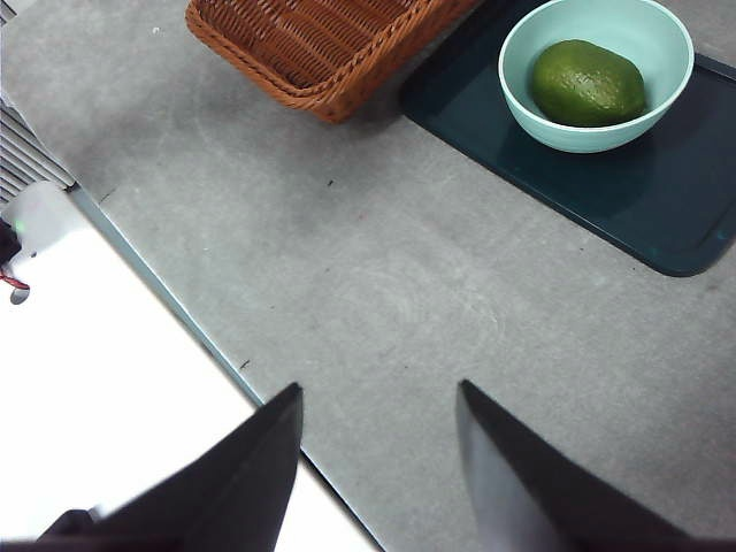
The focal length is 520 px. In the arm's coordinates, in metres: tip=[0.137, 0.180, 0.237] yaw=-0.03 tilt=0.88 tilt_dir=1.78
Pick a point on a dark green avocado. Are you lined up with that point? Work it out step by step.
Dark green avocado: at (587, 82)
Where the gripper would land, going straight down: (474, 485)
Gap right in the image ≈ 0.099 m
Gap up in the image ≈ 0.240 m
Image right, in the arm's axes = (cos(yaw), sin(yaw)) = (cos(-0.03), sin(-0.03)) = (1.000, -0.030)
Image up, in the arm's axes = (-sin(yaw), cos(yaw)) = (0.030, 1.000)
Move = gap right · image right + gap up · image up = 0.099 · (1.000, -0.030) + 0.240 · (0.030, 1.000) = (0.106, 0.237) m
Target = tip + move = (0.137, 0.180) + (0.106, 0.237) = (0.243, 0.417) m
Length of the move = √(0.106² + 0.237²) = 0.260 m
Lined up (within 0.02 m)? 0.260 ≥ 0.02, so no
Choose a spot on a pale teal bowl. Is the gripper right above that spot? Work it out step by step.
Pale teal bowl: at (518, 92)
Where the gripper would land, going straight down: (474, 485)
Gap right in the image ≈ 0.055 m
Gap up in the image ≈ 0.257 m
Image right, in the arm's axes = (cos(yaw), sin(yaw)) = (cos(-0.03), sin(-0.03)) = (1.000, -0.030)
Image up, in the arm's axes = (-sin(yaw), cos(yaw)) = (0.030, 1.000)
Move = gap right · image right + gap up · image up = 0.055 · (1.000, -0.030) + 0.257 · (0.030, 1.000) = (0.063, 0.255) m
Target = tip + move = (0.137, 0.180) + (0.063, 0.255) = (0.200, 0.435) m
Length of the move = √(0.063² + 0.255²) = 0.263 m
Lined up (within 0.02 m)? 0.263 ≥ 0.02, so no
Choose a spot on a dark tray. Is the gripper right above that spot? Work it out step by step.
Dark tray: at (677, 208)
Where the gripper would land, going straight down: (474, 485)
Gap right in the image ≈ 0.147 m
Gap up in the image ≈ 0.167 m
Image right, in the arm's axes = (cos(yaw), sin(yaw)) = (cos(-0.03), sin(-0.03)) = (1.000, -0.030)
Image up, in the arm's axes = (-sin(yaw), cos(yaw)) = (0.030, 1.000)
Move = gap right · image right + gap up · image up = 0.147 · (1.000, -0.030) + 0.167 · (0.030, 1.000) = (0.152, 0.163) m
Target = tip + move = (0.137, 0.180) + (0.152, 0.163) = (0.289, 0.343) m
Length of the move = √(0.152² + 0.163²) = 0.223 m
Lined up (within 0.02 m)? 0.223 ≥ 0.02, so no
